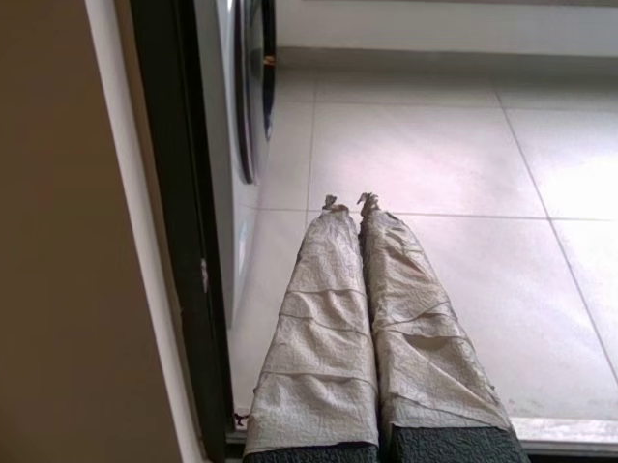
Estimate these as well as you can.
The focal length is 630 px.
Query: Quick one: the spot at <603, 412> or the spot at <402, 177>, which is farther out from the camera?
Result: That's the spot at <402, 177>.
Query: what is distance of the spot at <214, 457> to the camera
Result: The depth is 1.06 metres.
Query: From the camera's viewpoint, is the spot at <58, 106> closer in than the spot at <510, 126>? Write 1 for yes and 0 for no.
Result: 1
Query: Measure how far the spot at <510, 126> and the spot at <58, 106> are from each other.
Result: Straight line: 1.80 metres.
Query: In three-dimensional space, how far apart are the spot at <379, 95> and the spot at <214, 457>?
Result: 1.52 metres
